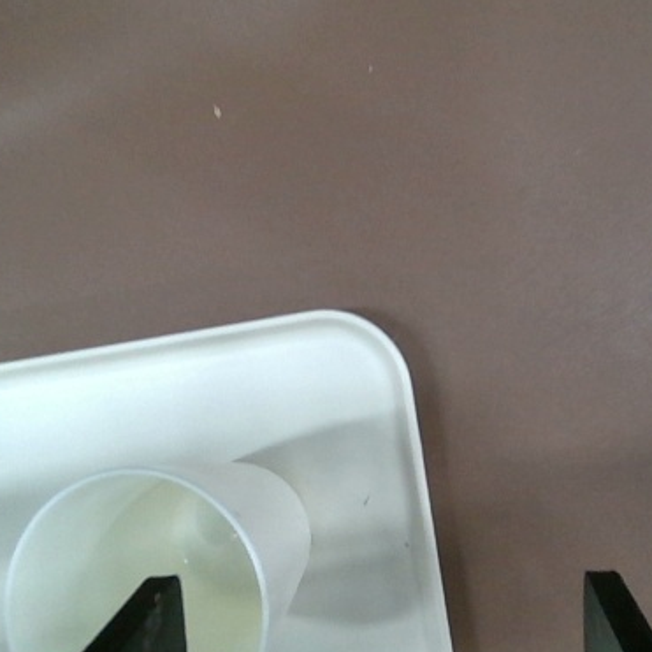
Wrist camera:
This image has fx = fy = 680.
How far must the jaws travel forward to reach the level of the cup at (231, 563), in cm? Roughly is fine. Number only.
10
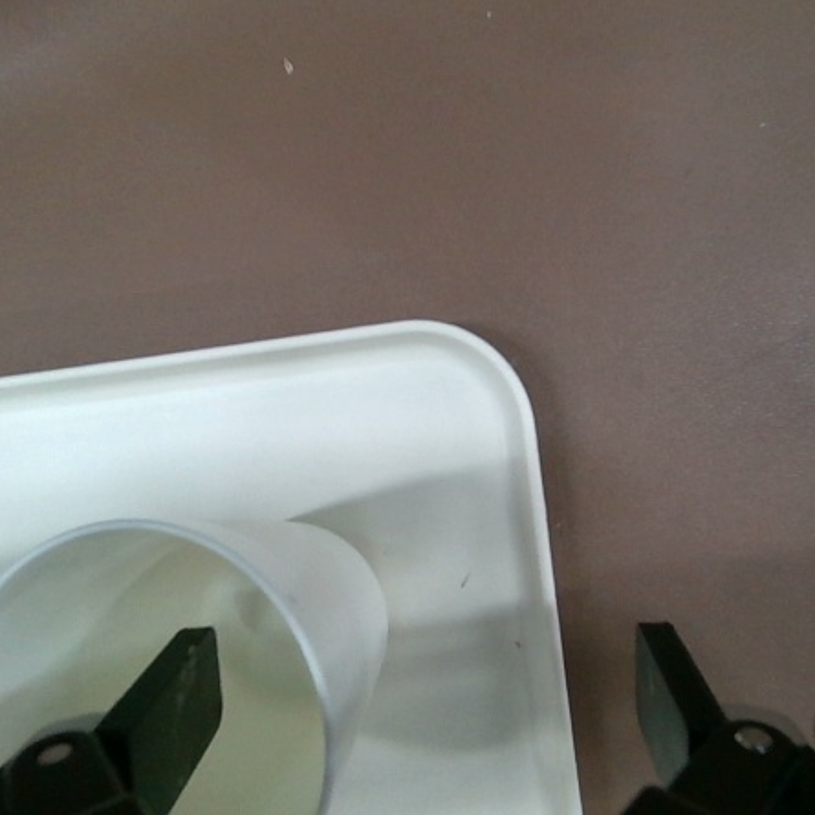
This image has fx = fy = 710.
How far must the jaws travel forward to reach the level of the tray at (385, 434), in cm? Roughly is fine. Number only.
5
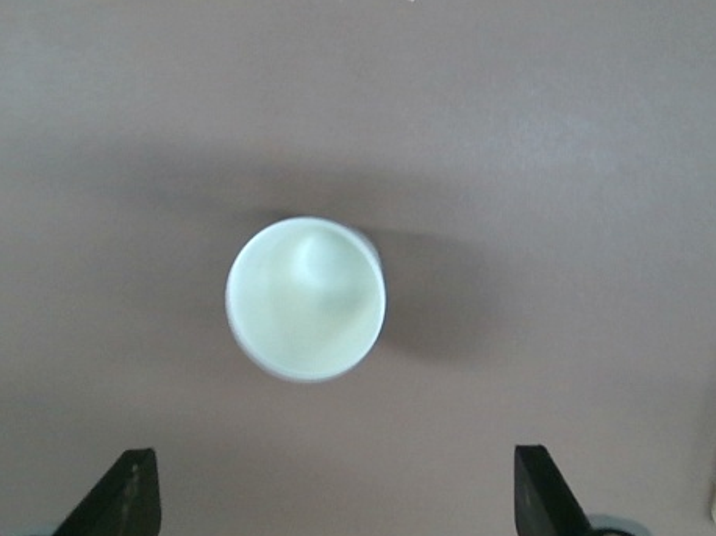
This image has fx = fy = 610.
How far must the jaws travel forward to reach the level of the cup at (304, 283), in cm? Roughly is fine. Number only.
19
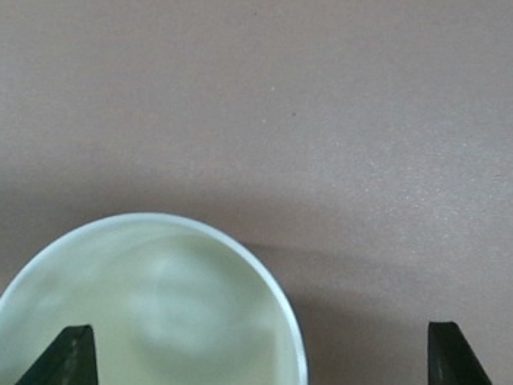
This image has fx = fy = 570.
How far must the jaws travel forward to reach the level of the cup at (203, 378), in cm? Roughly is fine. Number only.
3
